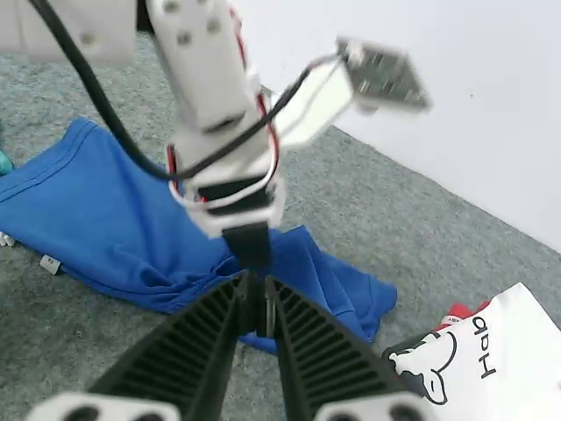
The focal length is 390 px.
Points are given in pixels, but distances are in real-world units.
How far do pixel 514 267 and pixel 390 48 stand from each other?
1.070 feet

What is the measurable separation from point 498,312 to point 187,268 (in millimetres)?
274

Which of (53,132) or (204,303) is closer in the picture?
(204,303)

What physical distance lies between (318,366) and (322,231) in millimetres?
347

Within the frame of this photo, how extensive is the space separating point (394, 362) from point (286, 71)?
17.29 inches

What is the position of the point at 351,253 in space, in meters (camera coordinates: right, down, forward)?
(0.067, 0.046, 0.426)

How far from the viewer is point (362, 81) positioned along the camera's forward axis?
16.0 centimetres

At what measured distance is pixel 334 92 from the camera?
162 mm

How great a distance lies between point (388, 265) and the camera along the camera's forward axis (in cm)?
43.4

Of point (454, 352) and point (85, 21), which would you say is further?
point (454, 352)

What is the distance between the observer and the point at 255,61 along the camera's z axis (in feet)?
1.955

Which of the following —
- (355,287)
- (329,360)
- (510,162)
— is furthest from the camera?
(510,162)

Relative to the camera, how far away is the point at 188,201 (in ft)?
0.610

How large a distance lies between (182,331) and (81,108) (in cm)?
41.2

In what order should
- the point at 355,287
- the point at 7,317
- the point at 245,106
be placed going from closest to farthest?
the point at 245,106
the point at 7,317
the point at 355,287

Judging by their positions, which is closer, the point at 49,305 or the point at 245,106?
the point at 245,106

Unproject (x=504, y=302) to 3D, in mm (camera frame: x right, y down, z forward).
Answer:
(191, 81, 351)

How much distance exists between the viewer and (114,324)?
29.2 centimetres

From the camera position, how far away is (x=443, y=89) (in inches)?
20.40

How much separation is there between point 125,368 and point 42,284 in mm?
259

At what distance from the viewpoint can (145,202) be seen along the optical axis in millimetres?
370

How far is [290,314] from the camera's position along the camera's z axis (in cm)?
10.8

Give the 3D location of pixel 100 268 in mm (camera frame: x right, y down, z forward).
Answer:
(-145, 45, 305)
